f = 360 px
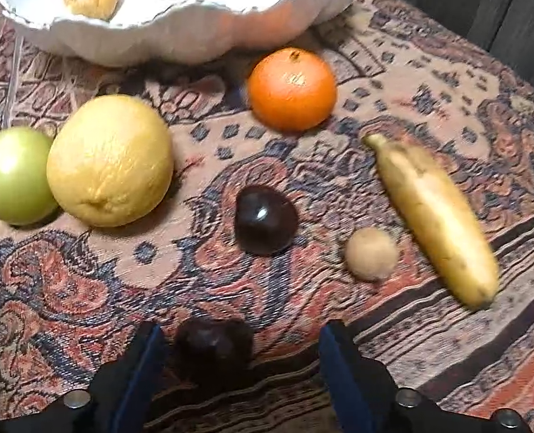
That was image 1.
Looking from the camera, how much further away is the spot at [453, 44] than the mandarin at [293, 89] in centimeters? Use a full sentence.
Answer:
The depth offset of the spot at [453, 44] relative to the mandarin at [293, 89] is 9.4 cm.
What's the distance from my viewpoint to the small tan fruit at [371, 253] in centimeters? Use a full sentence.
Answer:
In this image, the depth of the small tan fruit at [371, 253] is roughly 13.8 cm.
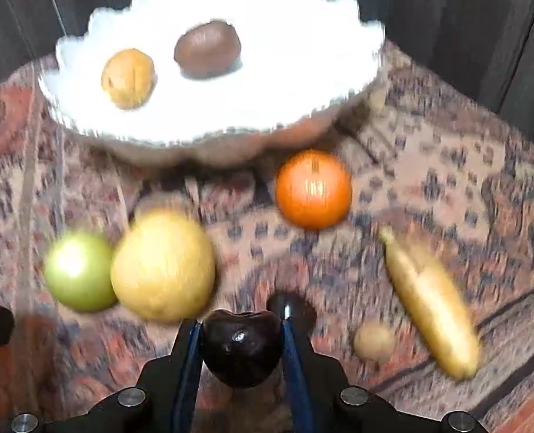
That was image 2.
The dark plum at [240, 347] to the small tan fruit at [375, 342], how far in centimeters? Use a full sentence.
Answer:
Measured in 3D, the distance from the dark plum at [240, 347] to the small tan fruit at [375, 342] is 9.2 cm.
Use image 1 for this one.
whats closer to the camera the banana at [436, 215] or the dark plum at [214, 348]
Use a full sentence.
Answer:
Between the banana at [436, 215] and the dark plum at [214, 348], the lens is nearest to the dark plum.
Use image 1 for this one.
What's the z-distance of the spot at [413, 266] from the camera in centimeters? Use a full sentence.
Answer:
Seen from the camera, the spot at [413, 266] lies at a depth of 15.6 cm.
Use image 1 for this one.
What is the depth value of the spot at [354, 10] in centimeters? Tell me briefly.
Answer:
The scene depth at the spot at [354, 10] is 27.5 cm.
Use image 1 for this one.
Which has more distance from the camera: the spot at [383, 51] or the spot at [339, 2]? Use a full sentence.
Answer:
Ranking the spot at [339, 2] and the spot at [383, 51] by depth, the farther comes out as the spot at [383, 51].
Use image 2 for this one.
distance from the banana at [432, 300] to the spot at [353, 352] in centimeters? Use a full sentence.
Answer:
Measured point to point, the banana at [432, 300] and the spot at [353, 352] are 5.0 cm apart.
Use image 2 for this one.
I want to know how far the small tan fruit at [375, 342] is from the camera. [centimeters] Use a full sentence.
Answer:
The z-distance from the camera to the small tan fruit at [375, 342] is 16.7 cm.
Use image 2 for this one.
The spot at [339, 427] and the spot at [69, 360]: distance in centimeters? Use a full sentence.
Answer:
Measured point to point, the spot at [339, 427] and the spot at [69, 360] are 17.2 cm apart.
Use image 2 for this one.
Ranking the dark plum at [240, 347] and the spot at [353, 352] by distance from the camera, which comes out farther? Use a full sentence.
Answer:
Between the dark plum at [240, 347] and the spot at [353, 352], the object deeper in the scene is the spot at [353, 352].
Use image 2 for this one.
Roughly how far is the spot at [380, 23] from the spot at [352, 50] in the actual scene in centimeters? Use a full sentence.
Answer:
The estimated distance from the spot at [352, 50] to the spot at [380, 23] is 26.3 cm.
